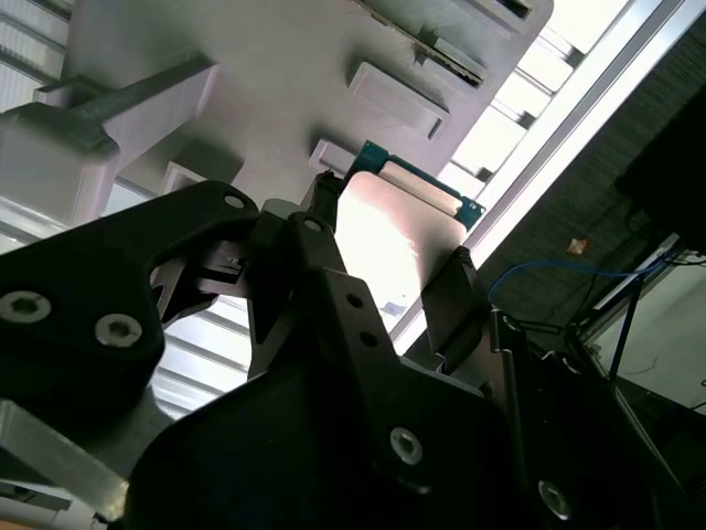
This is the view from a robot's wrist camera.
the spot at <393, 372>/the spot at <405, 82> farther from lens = The spot at <405, 82>.
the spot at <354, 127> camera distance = 25.4 cm.
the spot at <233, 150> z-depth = 26.4 cm.
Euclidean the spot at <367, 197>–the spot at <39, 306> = 9.8 cm.
